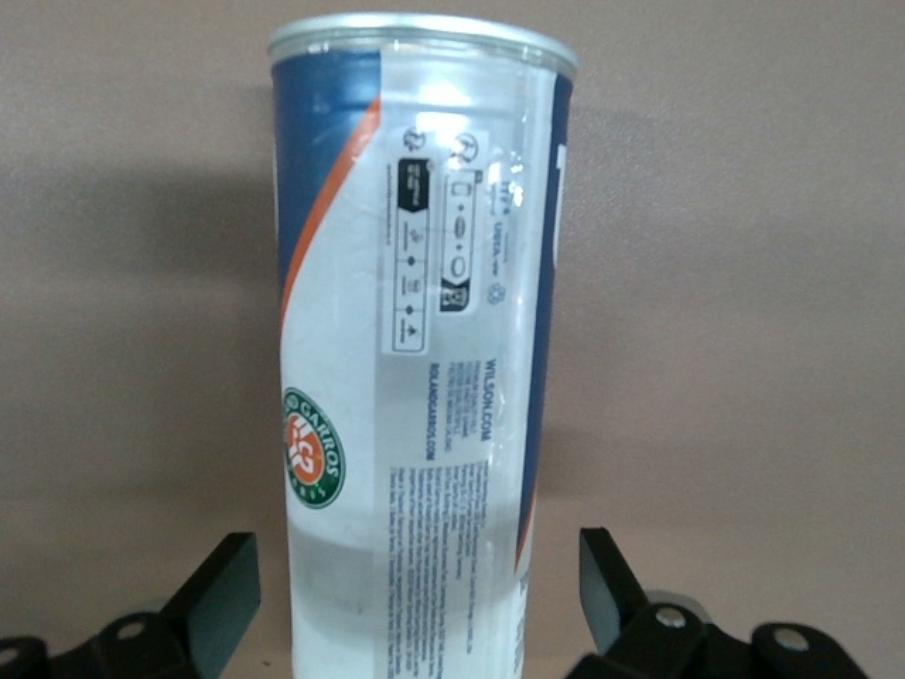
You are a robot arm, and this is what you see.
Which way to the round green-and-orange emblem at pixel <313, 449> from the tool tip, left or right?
left
